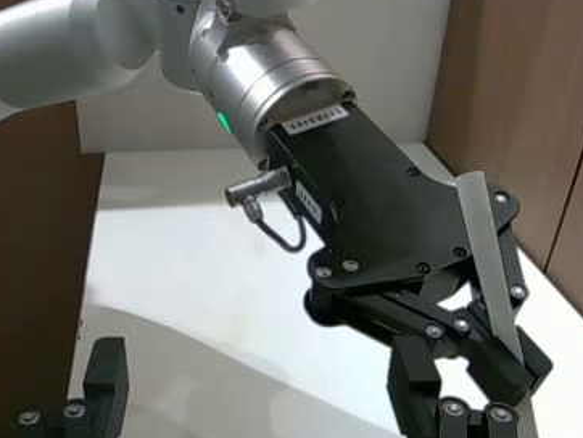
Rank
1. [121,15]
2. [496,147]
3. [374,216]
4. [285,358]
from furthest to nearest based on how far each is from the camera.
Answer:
[496,147], [285,358], [121,15], [374,216]

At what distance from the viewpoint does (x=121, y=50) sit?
370 millimetres

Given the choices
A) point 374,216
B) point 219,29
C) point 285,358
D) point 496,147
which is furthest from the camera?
point 496,147

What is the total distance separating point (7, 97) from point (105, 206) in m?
0.370

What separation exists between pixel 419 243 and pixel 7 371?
1.089m

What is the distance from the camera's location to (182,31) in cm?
34.0

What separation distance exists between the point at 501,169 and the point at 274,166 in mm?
580

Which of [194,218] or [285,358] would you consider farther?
[194,218]

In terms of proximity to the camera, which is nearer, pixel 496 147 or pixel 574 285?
pixel 574 285

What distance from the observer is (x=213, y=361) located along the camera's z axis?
1.824ft

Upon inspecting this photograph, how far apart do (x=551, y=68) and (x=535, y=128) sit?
6.8cm

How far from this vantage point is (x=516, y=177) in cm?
77.1

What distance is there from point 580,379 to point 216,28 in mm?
467

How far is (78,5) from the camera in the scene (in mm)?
351

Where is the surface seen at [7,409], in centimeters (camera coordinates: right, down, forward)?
(-55.9, 37.7, 118.6)

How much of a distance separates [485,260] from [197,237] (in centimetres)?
51.9

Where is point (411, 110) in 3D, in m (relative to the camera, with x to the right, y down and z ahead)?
(0.177, -0.163, 0.976)

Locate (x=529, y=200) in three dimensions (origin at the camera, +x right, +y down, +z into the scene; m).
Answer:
(0.266, -0.021, 0.749)

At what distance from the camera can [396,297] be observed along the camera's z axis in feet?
0.758

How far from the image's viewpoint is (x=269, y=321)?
0.603 m

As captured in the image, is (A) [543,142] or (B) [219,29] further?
(A) [543,142]

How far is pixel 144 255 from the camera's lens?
681 mm

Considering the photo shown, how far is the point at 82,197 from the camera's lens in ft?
3.103
